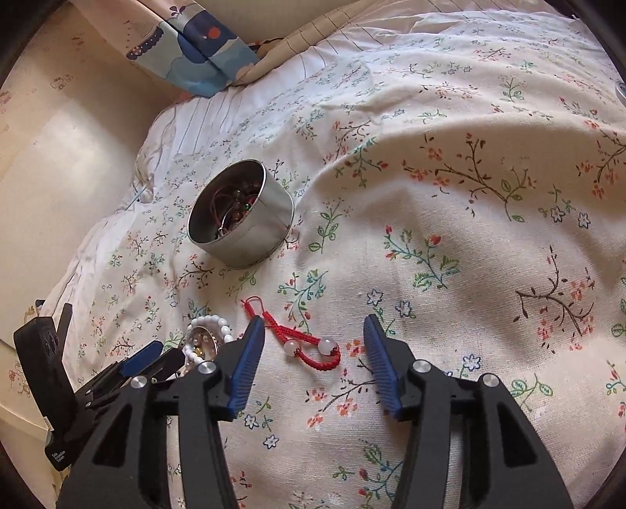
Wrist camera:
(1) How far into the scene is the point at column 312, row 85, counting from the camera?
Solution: 36.1 centimetres
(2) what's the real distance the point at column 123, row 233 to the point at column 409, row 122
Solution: 59.5 centimetres
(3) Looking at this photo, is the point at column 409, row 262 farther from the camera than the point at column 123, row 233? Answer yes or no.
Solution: No
